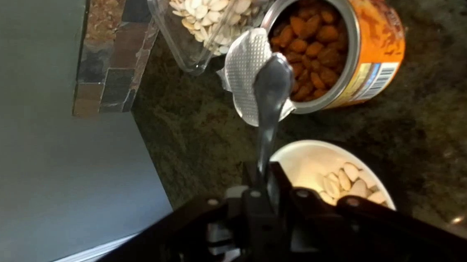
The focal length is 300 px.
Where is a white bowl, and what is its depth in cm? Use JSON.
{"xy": [303, 162], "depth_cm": 24.7}
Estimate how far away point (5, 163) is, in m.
0.647
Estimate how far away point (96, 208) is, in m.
1.092
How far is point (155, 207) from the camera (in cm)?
135.9
